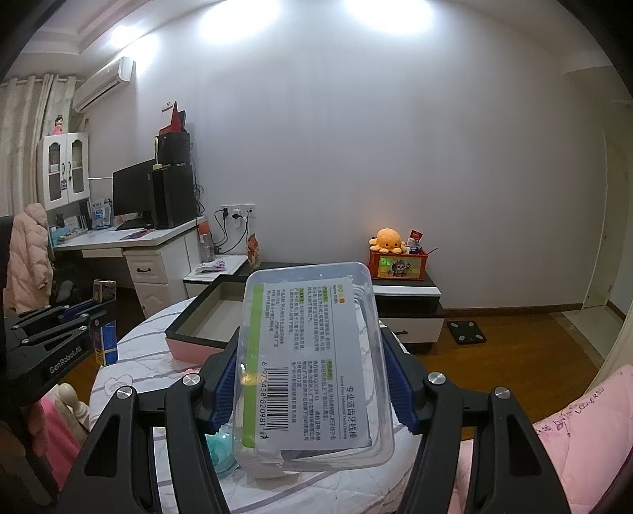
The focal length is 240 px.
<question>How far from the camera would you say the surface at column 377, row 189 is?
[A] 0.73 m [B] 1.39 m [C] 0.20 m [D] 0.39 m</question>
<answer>[B] 1.39 m</answer>
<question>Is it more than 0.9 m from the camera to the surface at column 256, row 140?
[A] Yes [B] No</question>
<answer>[A] Yes</answer>
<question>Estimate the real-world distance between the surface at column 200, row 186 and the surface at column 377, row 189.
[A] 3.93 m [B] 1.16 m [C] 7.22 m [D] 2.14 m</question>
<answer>[B] 1.16 m</answer>
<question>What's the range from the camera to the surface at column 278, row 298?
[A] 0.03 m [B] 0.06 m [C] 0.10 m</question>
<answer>[C] 0.10 m</answer>
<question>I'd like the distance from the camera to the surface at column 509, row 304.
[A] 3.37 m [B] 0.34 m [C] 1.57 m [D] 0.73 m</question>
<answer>[C] 1.57 m</answer>
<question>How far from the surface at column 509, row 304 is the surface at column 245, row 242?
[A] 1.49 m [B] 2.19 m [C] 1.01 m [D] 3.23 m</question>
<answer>[B] 2.19 m</answer>
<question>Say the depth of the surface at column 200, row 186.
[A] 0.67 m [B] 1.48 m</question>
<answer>[B] 1.48 m</answer>
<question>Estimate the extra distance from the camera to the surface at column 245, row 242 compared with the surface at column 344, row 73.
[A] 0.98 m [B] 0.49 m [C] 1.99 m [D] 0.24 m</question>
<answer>[B] 0.49 m</answer>
